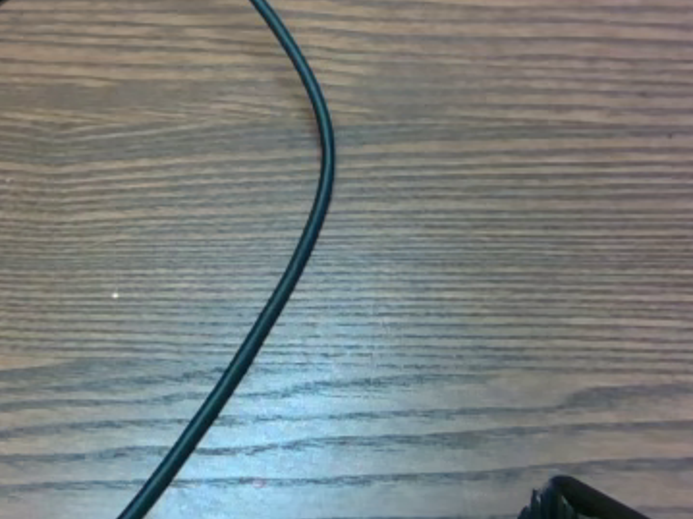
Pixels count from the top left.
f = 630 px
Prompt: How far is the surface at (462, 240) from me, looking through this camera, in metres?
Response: approximately 0.210m

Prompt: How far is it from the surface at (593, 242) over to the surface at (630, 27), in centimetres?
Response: approximately 9.5cm

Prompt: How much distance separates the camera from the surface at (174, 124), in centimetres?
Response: approximately 22.3cm

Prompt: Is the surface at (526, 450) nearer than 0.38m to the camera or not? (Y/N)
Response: Y

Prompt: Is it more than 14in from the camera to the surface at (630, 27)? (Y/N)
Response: N

